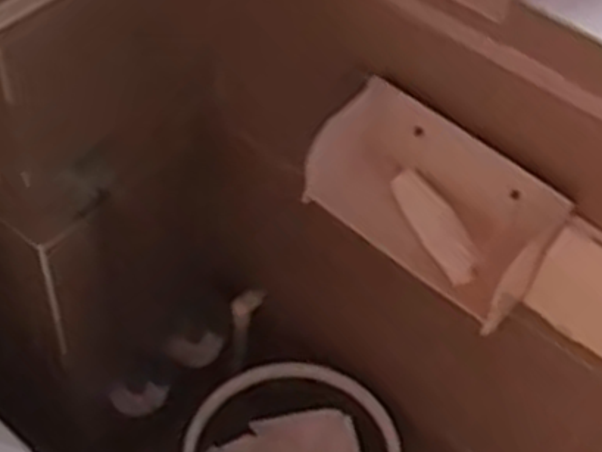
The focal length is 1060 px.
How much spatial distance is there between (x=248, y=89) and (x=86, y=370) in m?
0.41

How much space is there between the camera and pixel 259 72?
3.655ft

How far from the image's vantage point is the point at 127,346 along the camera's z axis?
1.31 metres

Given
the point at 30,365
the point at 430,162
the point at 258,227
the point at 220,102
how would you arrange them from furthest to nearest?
the point at 30,365, the point at 258,227, the point at 220,102, the point at 430,162

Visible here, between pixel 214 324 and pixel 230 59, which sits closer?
pixel 230 59

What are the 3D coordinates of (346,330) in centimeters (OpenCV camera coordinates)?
(5.8, 13.3, 135.5)

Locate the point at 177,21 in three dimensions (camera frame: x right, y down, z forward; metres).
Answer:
(-0.119, -0.197, 1.023)

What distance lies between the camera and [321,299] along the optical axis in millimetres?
1341

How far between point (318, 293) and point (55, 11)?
54.9 centimetres

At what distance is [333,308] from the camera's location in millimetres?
1343

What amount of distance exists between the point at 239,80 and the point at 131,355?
1.336 feet

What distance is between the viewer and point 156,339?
1327 mm

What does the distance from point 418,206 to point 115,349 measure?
46.6 cm

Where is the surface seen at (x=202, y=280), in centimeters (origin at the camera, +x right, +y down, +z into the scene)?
(-12.0, 6.6, 130.2)

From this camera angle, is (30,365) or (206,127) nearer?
(206,127)

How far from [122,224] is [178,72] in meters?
0.19

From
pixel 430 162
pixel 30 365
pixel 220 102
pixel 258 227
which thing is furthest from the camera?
pixel 30 365

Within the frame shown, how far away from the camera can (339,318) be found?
134.7 cm

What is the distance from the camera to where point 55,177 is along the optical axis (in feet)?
3.39

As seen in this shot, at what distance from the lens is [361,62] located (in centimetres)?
115.0

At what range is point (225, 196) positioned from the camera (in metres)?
1.22

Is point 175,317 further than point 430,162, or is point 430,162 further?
point 175,317

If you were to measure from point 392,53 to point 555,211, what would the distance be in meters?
0.30
